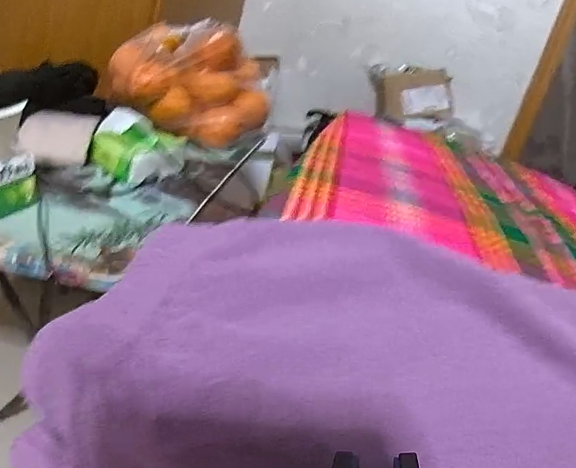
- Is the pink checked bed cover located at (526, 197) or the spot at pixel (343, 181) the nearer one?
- The spot at pixel (343, 181)
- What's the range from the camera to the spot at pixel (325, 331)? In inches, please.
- Approx. 6.2 in
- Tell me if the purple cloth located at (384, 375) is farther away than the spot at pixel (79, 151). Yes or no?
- No
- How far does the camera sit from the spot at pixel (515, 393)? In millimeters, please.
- Approx. 147 mm
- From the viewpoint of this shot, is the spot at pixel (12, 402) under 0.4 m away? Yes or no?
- No
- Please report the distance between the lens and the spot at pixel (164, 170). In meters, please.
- Approx. 0.623 m
